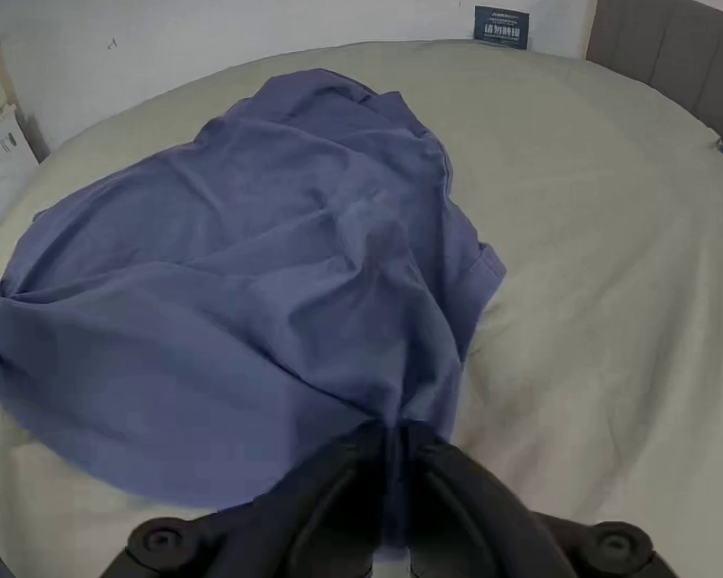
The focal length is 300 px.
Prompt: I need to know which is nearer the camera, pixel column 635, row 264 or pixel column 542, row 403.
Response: pixel column 542, row 403

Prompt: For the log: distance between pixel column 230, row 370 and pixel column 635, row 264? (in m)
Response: 0.255

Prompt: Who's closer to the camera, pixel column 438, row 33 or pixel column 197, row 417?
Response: pixel column 197, row 417

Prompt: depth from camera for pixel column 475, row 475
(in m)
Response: 0.066

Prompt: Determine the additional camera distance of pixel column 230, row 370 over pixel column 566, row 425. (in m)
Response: 0.038

